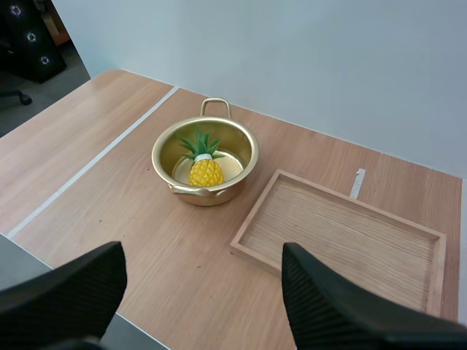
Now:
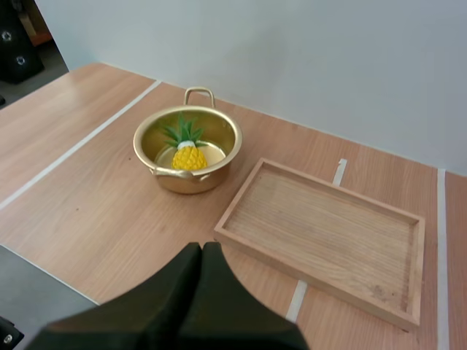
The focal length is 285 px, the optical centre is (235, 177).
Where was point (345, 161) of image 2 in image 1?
[363, 171]
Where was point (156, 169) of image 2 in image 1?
[174, 186]
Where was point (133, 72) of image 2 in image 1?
[151, 78]
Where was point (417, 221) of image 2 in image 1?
[438, 237]
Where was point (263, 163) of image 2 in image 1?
[280, 175]
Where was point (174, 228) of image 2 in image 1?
[191, 241]
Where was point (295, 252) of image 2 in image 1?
hidden
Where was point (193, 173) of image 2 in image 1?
[210, 190]
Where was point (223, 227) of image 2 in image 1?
[239, 242]
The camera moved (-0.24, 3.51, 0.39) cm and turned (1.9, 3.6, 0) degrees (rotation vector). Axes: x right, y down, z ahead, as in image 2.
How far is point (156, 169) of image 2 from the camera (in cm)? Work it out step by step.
In image 1: (174, 186)
Lens distortion: small
Without the rotation = (174, 186) rotated by (-1.9, -3.6, 0) degrees = (155, 196)
Shift in y = 196 - 169 = 27 px
Pixels from centre = 196 - 177 = 19 px
Depth = (focal length * move down - pixels from centre * move ahead) / shift = (285 * 3.51 - 19 * 0.39) / 27 = (1000.35 - 7.41) / 27 = 992.94 / 27 = 36.8 cm
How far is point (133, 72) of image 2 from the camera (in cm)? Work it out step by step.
In image 1: (151, 78)
Lens distortion: small
Without the rotation = (151, 78) rotated by (-1.9, -3.6, 0) degrees = (132, 87)
Shift in y = 87 - 72 = 15 px
Pixels from centre = 87 - 177 = -90 px
Depth = (focal length * move down - pixels from centre * move ahead) / shift = (285 * 3.51 - (-90) * 0.39) / 15 = (1000.35 - (-35.1)) / 15 = 1035.45 / 15 = 69.0 cm
